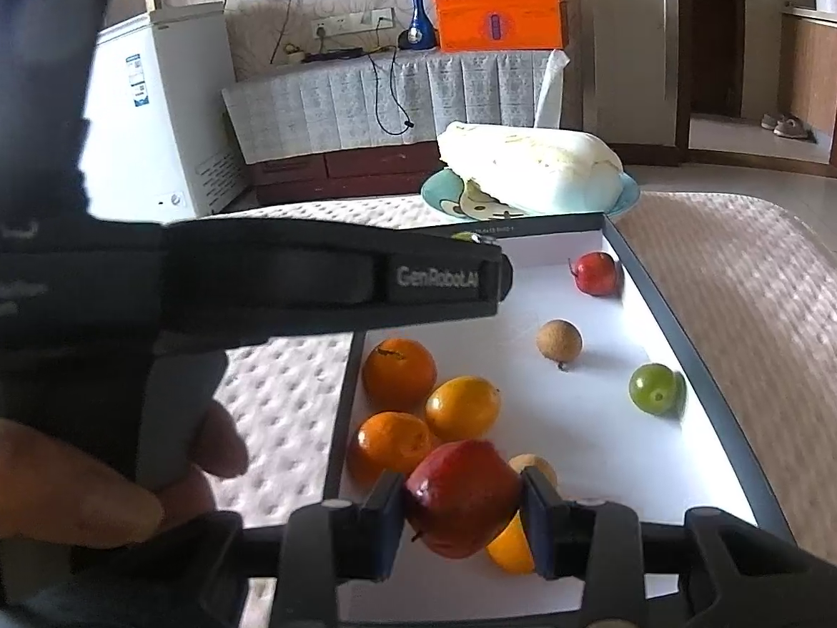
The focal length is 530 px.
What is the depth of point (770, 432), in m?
0.254
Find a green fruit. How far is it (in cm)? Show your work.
Location: (655, 389)
Endpoints: (651, 414), (658, 364)
Apparent span = √((658 − 651)² + (414 − 364)²) = 50 px
Physical span ≈ 2.6 cm
Depth = focal length × physical span / apparent span = 530 × 2.6 / 50 = 27.6 cm
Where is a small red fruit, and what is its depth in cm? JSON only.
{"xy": [595, 273], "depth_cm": 35.8}
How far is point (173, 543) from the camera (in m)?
0.073
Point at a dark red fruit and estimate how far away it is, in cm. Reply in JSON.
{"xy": [462, 509], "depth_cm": 11.3}
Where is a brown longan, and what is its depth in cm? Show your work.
Location: (560, 339)
Endpoints: (540, 326), (578, 356)
Apparent span = √((578 − 540)² + (356 − 326)²) = 48 px
Physical span ≈ 2.9 cm
Depth = focal length × physical span / apparent span = 530 × 2.9 / 48 = 32.0 cm
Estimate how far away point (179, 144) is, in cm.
161.1
